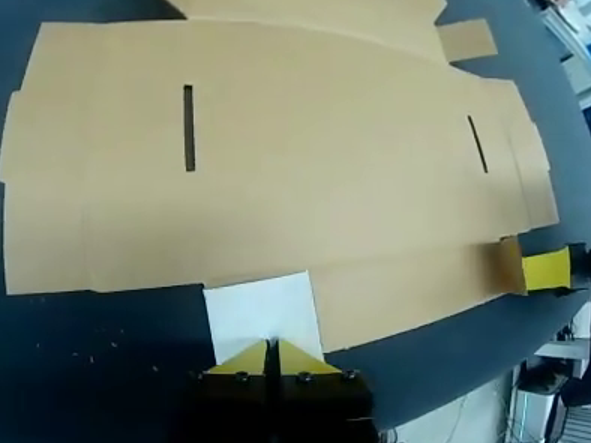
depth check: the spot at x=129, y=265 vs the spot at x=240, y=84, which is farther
The spot at x=240, y=84.

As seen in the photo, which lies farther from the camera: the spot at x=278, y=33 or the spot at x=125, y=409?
The spot at x=278, y=33.

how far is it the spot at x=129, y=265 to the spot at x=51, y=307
0.040m.

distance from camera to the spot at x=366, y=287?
0.146m.

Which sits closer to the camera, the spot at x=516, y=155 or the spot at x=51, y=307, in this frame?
The spot at x=51, y=307.

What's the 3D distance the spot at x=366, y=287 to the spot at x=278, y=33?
0.146m.

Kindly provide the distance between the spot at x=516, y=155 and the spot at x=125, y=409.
0.316m.

